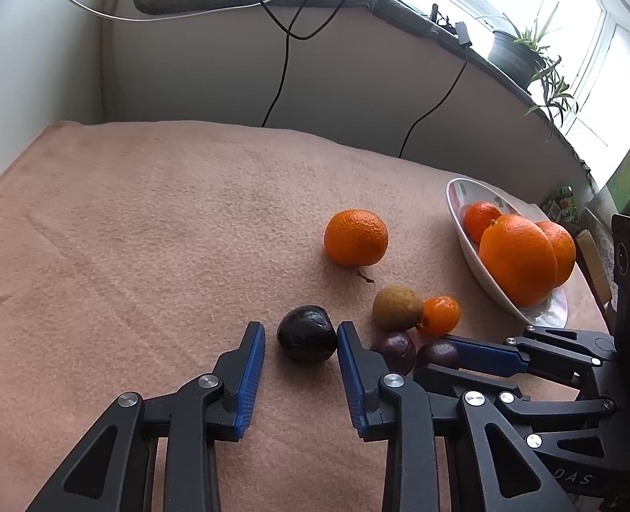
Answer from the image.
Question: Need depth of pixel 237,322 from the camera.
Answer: 12.4 centimetres

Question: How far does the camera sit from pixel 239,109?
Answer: 34.3 centimetres

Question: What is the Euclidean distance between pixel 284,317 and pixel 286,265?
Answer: 3.7 centimetres

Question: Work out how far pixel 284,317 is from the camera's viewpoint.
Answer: 12.3 centimetres

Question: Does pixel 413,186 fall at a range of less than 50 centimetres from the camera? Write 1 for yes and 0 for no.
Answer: 1

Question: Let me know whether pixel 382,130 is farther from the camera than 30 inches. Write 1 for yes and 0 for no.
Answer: 0

